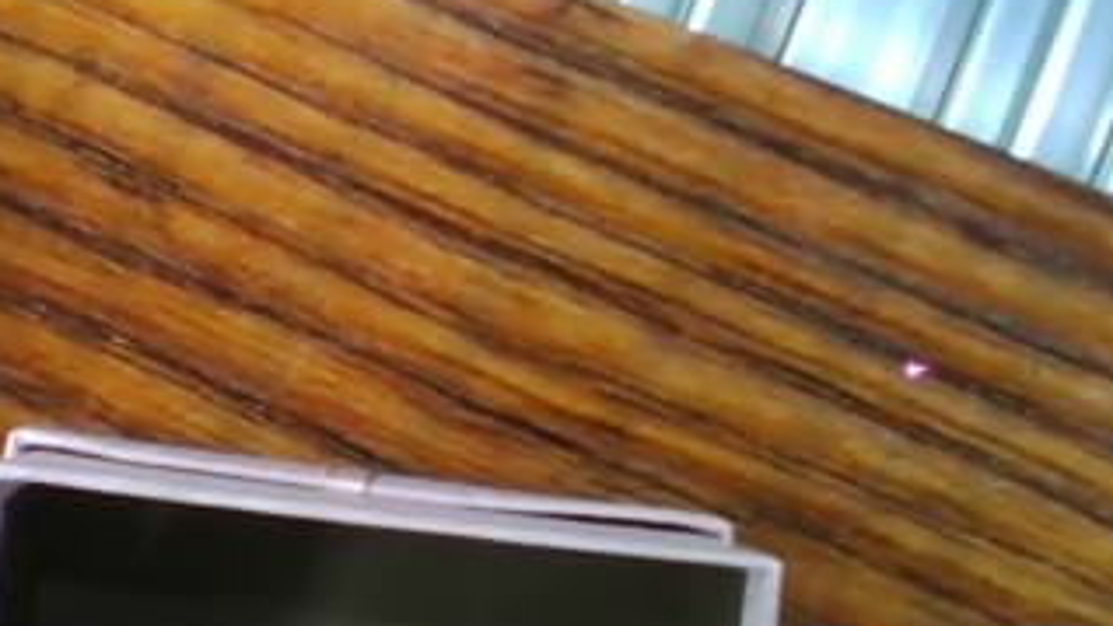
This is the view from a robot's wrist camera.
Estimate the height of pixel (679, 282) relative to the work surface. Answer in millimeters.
0
